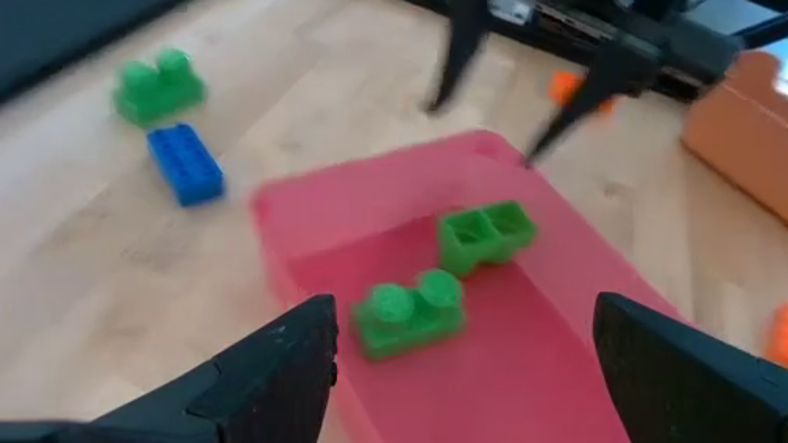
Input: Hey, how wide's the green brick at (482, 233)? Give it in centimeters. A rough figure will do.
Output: about 4 centimeters
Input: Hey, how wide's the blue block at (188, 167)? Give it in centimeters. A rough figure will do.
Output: about 3 centimeters
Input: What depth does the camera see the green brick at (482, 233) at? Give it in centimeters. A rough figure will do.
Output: about 34 centimeters
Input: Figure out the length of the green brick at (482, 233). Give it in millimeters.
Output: about 67 millimeters
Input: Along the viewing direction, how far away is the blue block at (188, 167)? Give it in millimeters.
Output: about 345 millimeters
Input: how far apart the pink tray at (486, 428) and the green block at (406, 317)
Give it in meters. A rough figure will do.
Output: about 0.08 meters
